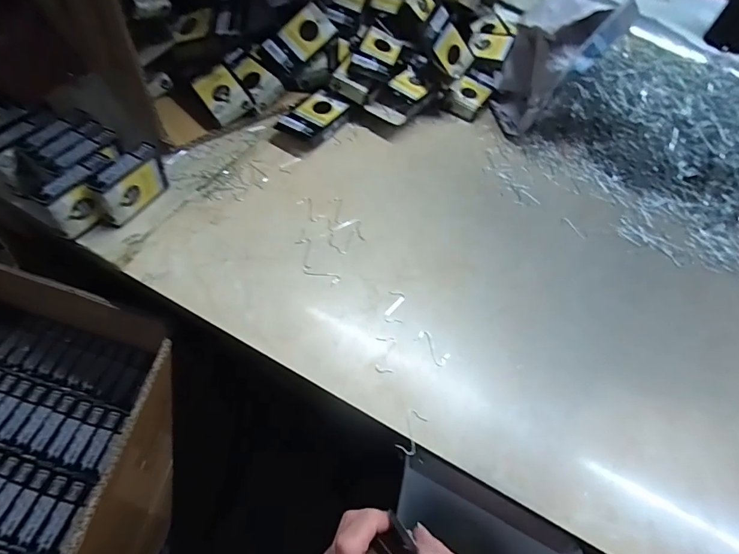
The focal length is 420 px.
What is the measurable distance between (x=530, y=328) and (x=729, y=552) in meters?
0.220

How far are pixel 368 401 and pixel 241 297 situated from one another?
15.4 centimetres

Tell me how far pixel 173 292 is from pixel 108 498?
178 millimetres

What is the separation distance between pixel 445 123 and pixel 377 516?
1.624ft

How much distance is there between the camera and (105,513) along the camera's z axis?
0.344 meters

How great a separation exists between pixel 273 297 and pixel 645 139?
48.7 centimetres

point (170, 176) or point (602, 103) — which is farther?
point (602, 103)

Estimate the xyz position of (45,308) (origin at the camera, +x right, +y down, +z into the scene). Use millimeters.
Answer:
(-398, 39, 514)

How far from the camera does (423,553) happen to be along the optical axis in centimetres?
26.1

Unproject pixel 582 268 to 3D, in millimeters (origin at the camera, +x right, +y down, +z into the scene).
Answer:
(236, -10, 464)

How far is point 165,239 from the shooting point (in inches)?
16.76

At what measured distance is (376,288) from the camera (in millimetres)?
416

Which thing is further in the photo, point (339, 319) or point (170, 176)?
point (170, 176)

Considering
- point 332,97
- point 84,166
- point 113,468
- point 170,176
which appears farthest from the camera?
point 332,97

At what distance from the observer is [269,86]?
52.5cm

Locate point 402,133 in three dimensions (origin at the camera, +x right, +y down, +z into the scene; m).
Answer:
(0.044, -0.193, 0.562)

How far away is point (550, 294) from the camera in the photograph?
0.438 m

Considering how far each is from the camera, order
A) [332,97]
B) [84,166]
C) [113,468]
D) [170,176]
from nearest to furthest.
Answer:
1. [113,468]
2. [84,166]
3. [170,176]
4. [332,97]

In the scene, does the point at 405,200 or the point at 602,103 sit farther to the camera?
the point at 602,103

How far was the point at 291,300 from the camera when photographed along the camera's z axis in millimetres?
402

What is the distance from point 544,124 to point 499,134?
75 mm

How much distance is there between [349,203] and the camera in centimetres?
47.5

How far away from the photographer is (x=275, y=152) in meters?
0.511
